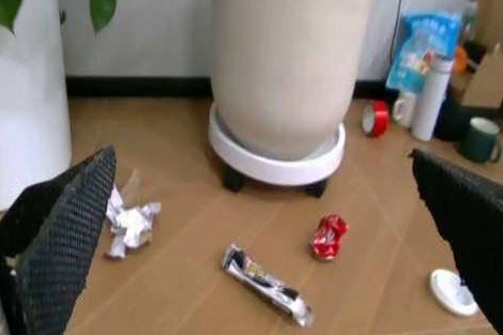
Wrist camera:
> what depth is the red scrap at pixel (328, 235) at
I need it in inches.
Around 31.0 in.
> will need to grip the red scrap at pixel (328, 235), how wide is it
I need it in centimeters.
I'd put it at 5.8 cm.
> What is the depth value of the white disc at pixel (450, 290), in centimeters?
About 74.4 cm.
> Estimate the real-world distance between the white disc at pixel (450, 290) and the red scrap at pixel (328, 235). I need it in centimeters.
I'd say 26.9 cm.
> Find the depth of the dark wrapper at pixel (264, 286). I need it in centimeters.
69.1 cm from the camera.
